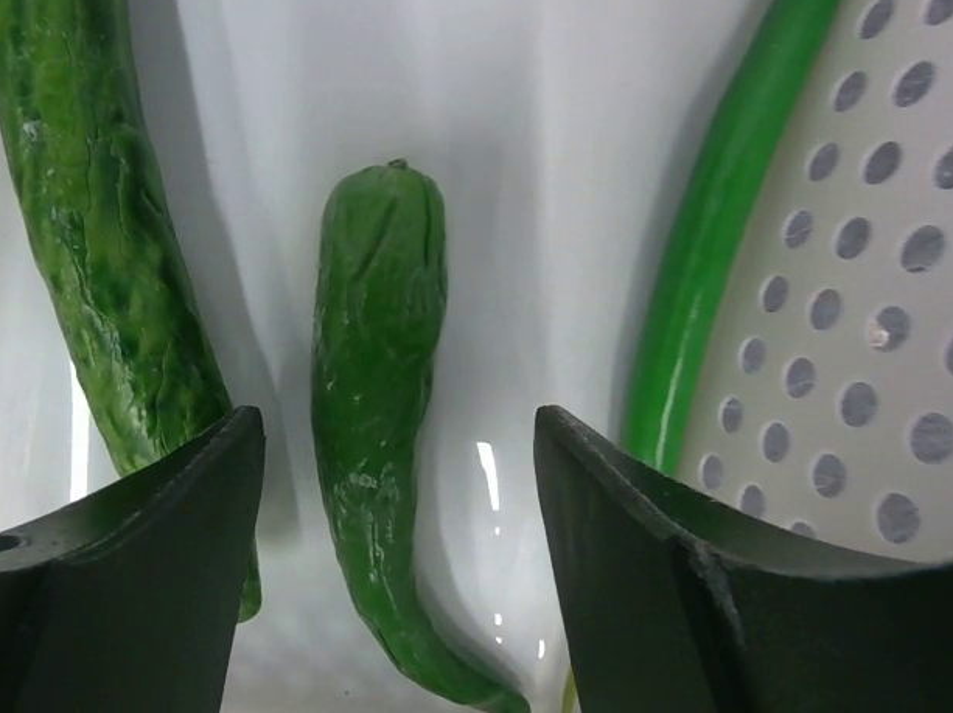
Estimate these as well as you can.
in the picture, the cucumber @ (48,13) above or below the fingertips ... above
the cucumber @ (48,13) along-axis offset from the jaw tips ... 3.9 cm
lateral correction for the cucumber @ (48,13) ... left: 6.2 cm
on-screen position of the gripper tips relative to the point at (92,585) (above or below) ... above
